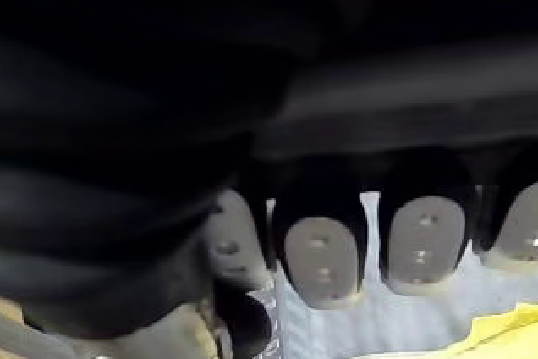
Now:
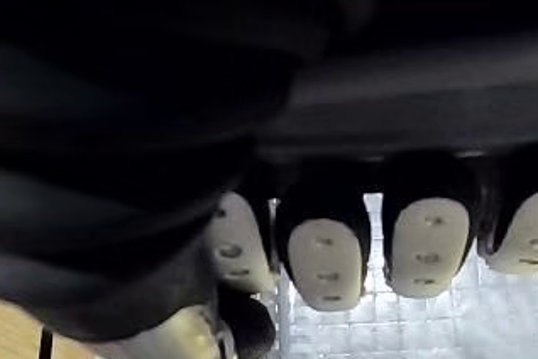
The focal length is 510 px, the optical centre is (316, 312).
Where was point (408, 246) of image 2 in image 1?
on the gripper
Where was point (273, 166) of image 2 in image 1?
on the gripper
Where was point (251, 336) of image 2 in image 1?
on the gripper
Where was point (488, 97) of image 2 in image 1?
on the gripper
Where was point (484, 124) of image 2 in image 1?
on the gripper
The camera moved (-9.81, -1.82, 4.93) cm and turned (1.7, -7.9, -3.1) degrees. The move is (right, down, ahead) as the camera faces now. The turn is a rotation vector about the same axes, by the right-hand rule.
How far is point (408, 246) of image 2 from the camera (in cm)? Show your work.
In image 1: it moves with the camera, so can't triangulate
Depth by eye ≈ 8.9 cm
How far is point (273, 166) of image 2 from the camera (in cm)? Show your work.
In image 1: it moves with the camera, so can't triangulate
Depth by eye ≈ 8.4 cm
